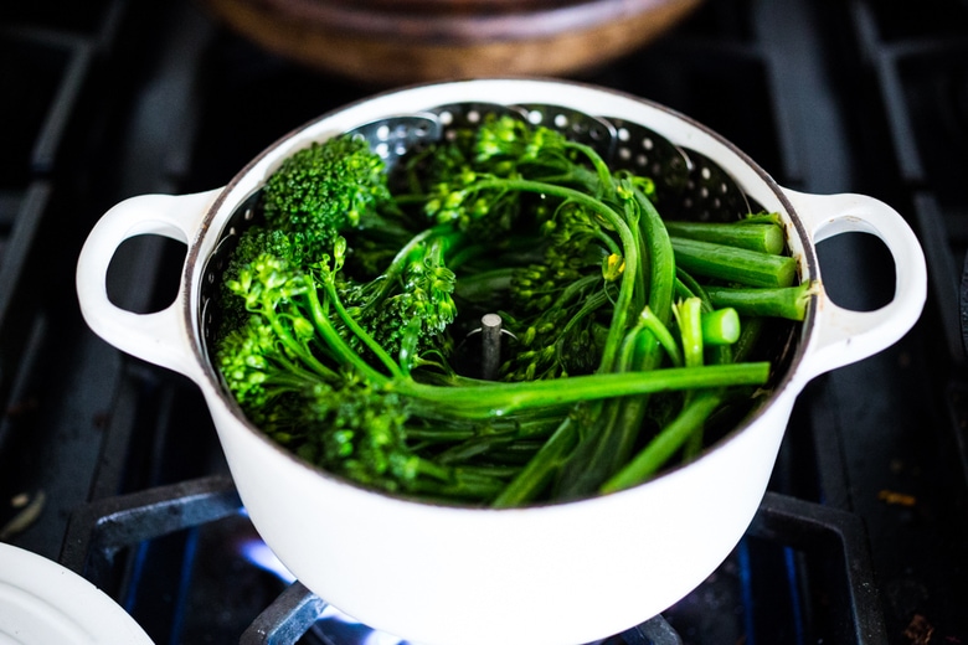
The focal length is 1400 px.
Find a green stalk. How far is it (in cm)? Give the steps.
Position in the image: (572, 387)
Endpoints: (386, 391), (766, 372)
Size in pixels = √((766 - 386)² + (391 - 372)²) = 380 px
Real size ≈ 12.7 cm
Depth = focal length · real size / size in pixels = 1400 · 12.7 / 380 = 46.8 cm
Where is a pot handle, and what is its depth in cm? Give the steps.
Position in the image: (123, 323)
Endpoints: (138, 357), (143, 196)
Size in pixels = √((143 - 138)² + (357 - 196)²) = 161 px
Real size ≈ 5.5 cm
Depth = focal length · real size / size in pixels = 1400 · 5.5 / 161 = 47.8 cm
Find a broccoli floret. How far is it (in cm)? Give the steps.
Position in the image: (325, 191)
Endpoints: (268, 223), (381, 159)
Size in pixels = √((381 - 268)² + (223 - 159)²) = 130 px
Real size ≈ 4.9 cm
Depth = focal length · real size / size in pixels = 1400 · 4.9 / 130 = 52.8 cm
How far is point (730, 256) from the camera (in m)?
0.52
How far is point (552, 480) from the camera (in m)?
0.47
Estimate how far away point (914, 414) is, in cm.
64.1
